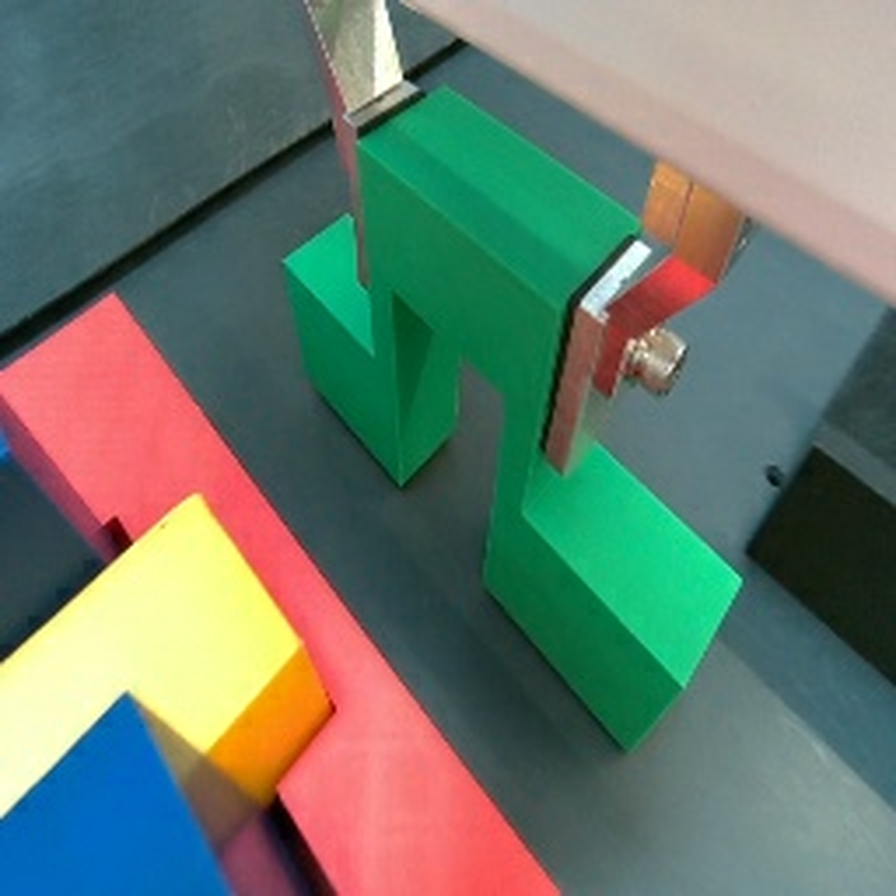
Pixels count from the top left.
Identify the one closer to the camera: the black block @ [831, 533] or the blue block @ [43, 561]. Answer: The blue block is closer to the camera.
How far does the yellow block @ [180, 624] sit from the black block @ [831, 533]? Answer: Approximately 7.0 inches.
